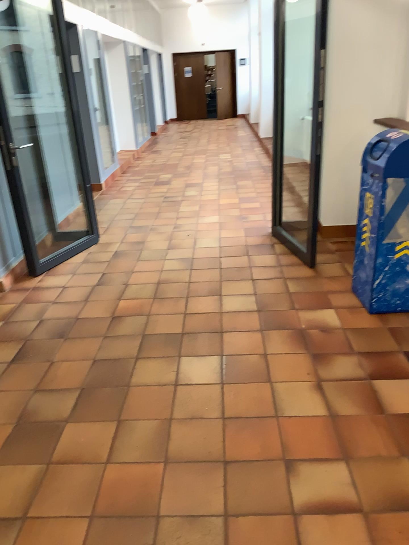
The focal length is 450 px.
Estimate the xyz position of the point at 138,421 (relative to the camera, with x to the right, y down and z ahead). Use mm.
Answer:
(-301, 717, 2094)

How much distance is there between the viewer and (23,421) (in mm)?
2148

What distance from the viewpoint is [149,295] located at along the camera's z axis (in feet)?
10.7

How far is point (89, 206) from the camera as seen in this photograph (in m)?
4.38

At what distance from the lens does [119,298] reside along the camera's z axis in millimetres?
3271

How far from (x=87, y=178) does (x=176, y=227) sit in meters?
1.00

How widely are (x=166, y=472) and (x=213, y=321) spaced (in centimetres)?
119

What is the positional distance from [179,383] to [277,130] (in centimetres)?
262

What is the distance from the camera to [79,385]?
7.78 feet

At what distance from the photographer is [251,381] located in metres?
2.33

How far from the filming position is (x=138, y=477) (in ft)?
5.93

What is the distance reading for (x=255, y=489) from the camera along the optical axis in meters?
1.72

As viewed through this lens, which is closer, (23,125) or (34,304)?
(34,304)

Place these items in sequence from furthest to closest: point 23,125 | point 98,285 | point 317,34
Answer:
point 23,125, point 98,285, point 317,34

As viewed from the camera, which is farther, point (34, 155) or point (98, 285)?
point (34, 155)

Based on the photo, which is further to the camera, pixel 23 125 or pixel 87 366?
pixel 23 125

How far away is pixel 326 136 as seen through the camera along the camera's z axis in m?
3.72

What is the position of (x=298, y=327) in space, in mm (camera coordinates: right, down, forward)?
(578, 375, 2766)

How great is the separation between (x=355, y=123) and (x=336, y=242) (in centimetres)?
102

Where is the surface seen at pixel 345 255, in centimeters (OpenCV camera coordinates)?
(117, -9, 376)

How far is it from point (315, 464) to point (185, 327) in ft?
4.07

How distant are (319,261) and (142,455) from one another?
2.28m

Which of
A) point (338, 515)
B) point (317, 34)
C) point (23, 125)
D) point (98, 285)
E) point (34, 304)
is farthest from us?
point (23, 125)
